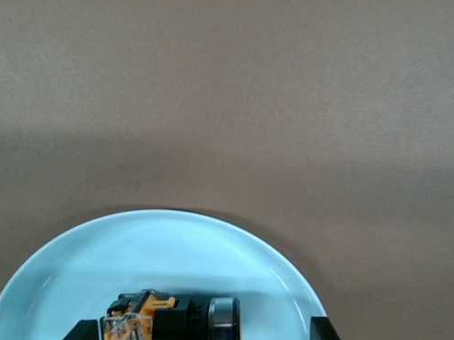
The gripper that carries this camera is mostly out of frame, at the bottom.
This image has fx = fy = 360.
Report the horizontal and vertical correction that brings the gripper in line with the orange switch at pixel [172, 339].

left 1.7cm, down 0.9cm

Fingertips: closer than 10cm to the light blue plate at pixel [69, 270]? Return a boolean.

true

